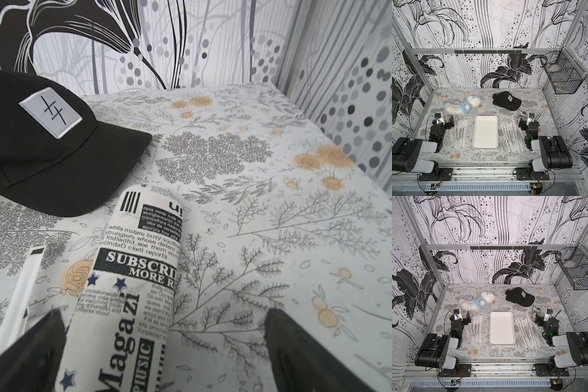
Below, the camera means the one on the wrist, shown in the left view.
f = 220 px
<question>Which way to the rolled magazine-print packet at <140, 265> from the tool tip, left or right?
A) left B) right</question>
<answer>A</answer>
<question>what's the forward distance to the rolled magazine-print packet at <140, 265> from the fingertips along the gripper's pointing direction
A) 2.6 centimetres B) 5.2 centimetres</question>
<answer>B</answer>
